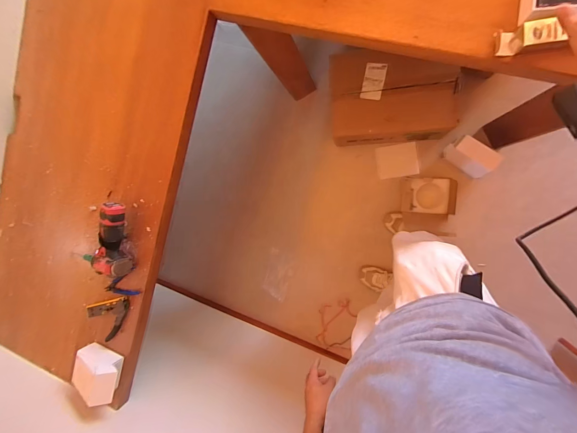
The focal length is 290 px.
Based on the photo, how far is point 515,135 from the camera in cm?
117.5

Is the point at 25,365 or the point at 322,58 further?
the point at 322,58

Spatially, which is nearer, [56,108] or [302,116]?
[56,108]

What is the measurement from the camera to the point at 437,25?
60.7 centimetres

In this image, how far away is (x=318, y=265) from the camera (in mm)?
1526

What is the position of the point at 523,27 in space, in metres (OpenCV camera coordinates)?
(0.426, -0.341, 0.533)

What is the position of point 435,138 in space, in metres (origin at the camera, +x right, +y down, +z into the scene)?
(0.626, -0.334, 1.258)

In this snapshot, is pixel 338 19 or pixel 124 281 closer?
pixel 338 19

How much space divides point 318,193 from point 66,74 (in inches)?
41.82

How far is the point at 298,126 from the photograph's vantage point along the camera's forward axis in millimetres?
1443

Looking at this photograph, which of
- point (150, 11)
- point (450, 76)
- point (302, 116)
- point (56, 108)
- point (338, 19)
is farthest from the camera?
point (302, 116)

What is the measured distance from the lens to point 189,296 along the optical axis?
1604 millimetres

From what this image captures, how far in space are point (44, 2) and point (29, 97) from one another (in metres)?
0.262

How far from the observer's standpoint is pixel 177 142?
0.785m

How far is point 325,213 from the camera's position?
150.5 cm

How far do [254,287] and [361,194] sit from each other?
2.370 feet

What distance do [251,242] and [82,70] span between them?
966 millimetres

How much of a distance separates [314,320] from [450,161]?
98.4cm

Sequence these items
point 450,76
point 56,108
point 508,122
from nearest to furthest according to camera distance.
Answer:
point 56,108 < point 450,76 < point 508,122

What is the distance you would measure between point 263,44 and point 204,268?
41.90 inches

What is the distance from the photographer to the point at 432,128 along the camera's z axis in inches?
41.61

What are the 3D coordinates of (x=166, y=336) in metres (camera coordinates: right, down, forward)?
(-0.687, 0.677, 1.661)

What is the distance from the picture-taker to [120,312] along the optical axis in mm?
853
